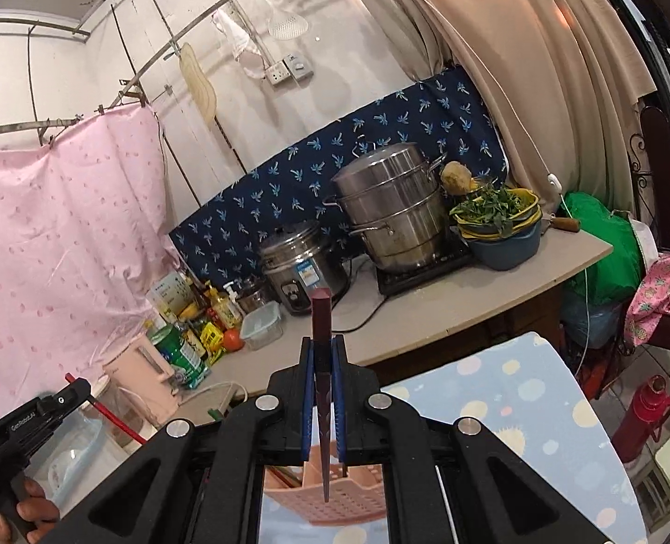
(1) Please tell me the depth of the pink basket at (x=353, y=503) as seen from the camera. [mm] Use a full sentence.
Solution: The estimated depth of the pink basket at (x=353, y=503) from the camera is 277 millimetres.
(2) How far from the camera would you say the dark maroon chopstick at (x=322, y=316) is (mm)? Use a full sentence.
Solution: The dark maroon chopstick at (x=322, y=316) is at a depth of 105 millimetres.
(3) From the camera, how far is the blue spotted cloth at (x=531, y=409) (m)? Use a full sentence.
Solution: Looking through the camera, the blue spotted cloth at (x=531, y=409) is about 0.327 metres away.
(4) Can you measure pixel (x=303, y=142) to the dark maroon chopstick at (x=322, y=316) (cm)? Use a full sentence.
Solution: The estimated distance from the dark maroon chopstick at (x=322, y=316) to pixel (x=303, y=142) is 102.3 centimetres.
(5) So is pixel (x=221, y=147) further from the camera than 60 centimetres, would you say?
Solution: Yes.
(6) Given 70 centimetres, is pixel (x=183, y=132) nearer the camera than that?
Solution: No.
